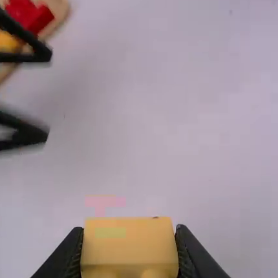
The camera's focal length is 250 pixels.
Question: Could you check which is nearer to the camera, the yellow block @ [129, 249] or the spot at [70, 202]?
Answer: the yellow block @ [129, 249]

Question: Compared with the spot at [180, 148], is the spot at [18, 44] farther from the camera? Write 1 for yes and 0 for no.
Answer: 1

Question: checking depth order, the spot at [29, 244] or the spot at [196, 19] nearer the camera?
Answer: the spot at [29, 244]

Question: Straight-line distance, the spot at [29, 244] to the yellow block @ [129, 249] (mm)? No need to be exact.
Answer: around 235 millimetres

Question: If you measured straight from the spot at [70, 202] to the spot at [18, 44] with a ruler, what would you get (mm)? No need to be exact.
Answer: around 264 millimetres

